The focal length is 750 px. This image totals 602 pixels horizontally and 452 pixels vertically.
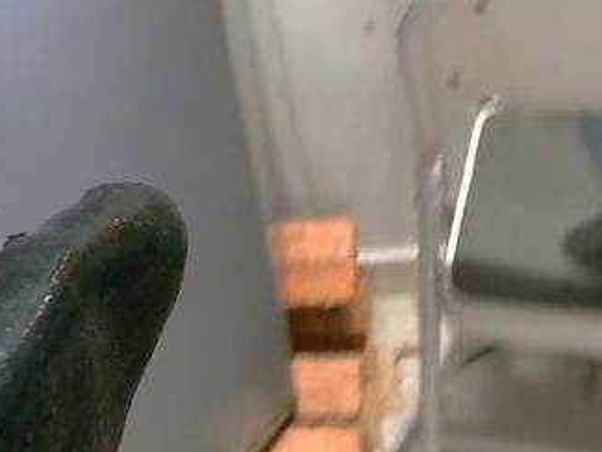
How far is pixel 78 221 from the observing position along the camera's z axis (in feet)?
0.28

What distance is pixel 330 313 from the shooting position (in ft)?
3.34

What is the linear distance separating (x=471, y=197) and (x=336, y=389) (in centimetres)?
27.5

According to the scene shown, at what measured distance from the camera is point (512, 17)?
51.2 cm

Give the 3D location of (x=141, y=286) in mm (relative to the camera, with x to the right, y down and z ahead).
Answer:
(-19, 7, 91)

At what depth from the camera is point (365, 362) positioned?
3.431 ft

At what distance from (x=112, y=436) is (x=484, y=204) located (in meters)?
0.76

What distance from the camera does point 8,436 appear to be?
0.208 ft

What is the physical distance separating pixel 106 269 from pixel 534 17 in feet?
1.60

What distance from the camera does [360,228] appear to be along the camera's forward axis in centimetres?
121.7

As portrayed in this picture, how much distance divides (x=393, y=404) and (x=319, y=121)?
42.6 centimetres

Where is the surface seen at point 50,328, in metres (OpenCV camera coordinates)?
(-0.022, 0.009, 0.069)

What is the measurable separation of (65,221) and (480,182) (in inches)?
30.88

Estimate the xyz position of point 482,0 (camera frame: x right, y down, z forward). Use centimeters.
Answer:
(12.6, -15.6, 50.6)

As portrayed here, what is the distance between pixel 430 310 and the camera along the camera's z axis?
30.13 inches

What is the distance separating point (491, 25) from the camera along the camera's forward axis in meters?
0.52

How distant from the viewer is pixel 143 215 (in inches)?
3.58
